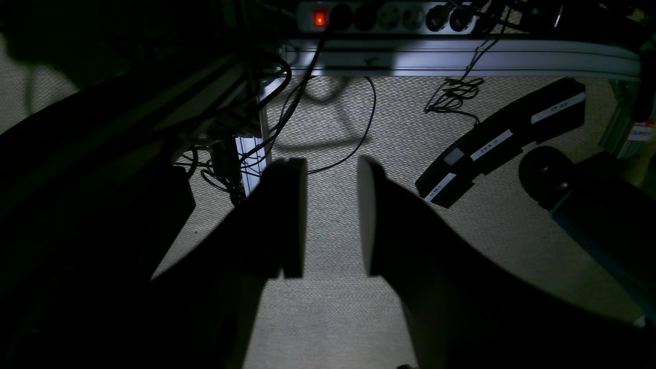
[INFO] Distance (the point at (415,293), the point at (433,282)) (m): 0.012
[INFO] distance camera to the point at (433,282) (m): 0.065
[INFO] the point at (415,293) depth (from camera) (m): 0.074
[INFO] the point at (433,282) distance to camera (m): 0.064
